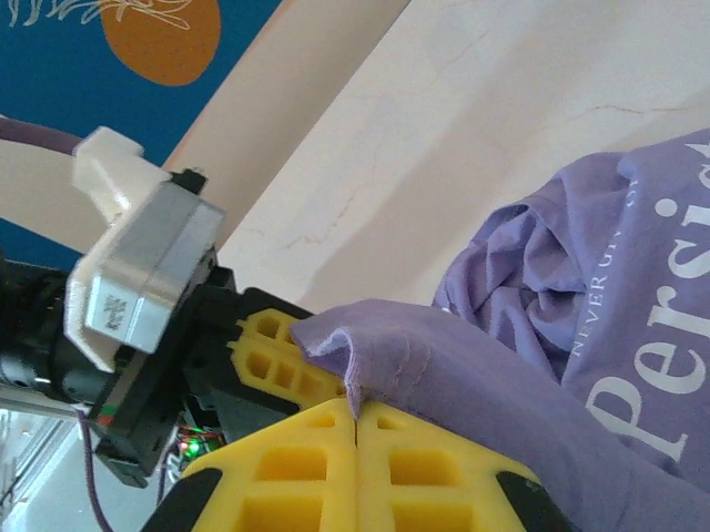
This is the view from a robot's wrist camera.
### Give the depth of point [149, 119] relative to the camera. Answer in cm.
The depth is 62.7 centimetres.

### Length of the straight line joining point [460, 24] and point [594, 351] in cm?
Close to 48.5 centimetres.

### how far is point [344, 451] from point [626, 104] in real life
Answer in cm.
It comes to 42.0 centimetres.

